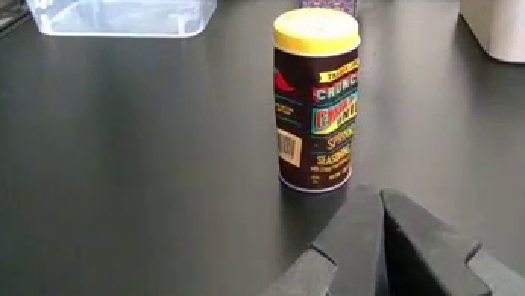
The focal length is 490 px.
Question: what's the in-plane offset to the yellow-lidded jar at [314, 31] from the tool tip's line
1. left 0.022 m, up 0.008 m
2. right 0.022 m, up 0.008 m
Answer: 1.

Question: How far is the yellow-lidded jar at [314, 31] beyond where the jaws currently end, along the gripper axis?
1. 0.180 m
2. 0.388 m
Answer: 1.

